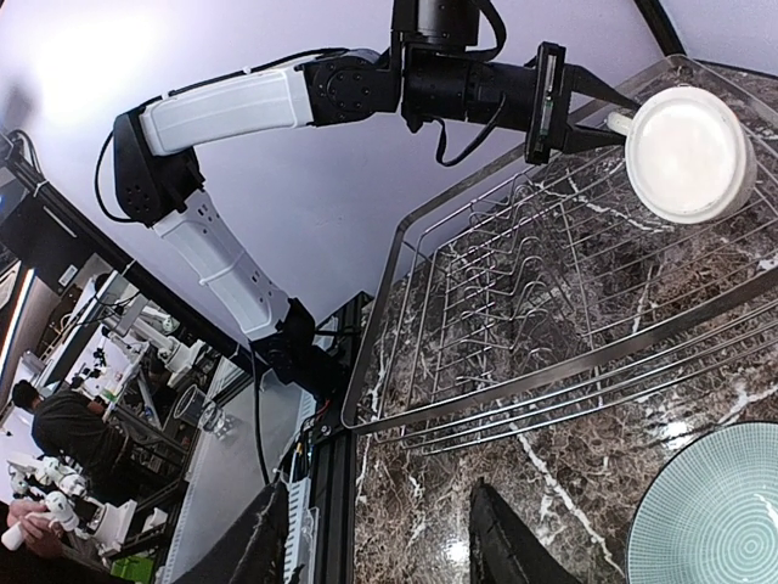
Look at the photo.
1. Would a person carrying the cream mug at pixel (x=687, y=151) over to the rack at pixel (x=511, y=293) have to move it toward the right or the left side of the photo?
left
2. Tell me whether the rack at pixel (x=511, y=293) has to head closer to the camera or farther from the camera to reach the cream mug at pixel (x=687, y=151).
closer
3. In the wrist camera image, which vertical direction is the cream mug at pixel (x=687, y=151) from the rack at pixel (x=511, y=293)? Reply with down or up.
up
